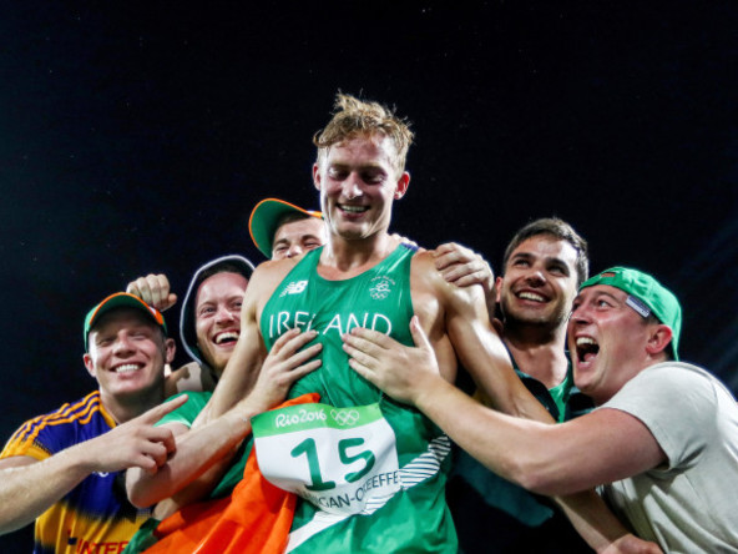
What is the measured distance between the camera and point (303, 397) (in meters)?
1.93

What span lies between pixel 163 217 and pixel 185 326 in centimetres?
221

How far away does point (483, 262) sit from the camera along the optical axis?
210 cm

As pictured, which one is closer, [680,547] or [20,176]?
[680,547]

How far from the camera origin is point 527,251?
2.92 meters

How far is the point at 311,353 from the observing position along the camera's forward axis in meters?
2.01

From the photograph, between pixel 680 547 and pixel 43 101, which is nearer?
pixel 680 547

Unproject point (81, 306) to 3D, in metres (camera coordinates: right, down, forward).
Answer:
(-2.11, 0.21, 4.96)

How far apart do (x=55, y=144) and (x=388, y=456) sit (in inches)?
168

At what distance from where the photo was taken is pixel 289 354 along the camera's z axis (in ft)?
6.68

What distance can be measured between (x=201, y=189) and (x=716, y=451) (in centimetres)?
430

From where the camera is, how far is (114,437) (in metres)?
2.06

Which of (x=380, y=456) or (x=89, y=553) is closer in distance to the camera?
(x=380, y=456)

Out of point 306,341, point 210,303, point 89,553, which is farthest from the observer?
point 210,303

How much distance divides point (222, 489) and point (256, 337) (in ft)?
1.61

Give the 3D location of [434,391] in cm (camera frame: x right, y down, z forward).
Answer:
(18, 31, 186)

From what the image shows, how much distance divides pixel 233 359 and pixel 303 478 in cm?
62

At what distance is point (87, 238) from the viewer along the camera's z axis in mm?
5016

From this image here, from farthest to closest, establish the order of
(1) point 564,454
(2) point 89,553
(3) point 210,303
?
(3) point 210,303 → (2) point 89,553 → (1) point 564,454

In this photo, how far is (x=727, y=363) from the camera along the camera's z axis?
4999mm

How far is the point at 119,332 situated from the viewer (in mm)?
2984

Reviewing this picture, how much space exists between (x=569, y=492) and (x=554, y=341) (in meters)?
1.10

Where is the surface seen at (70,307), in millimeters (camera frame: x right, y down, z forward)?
(-2183, 223, 4933)
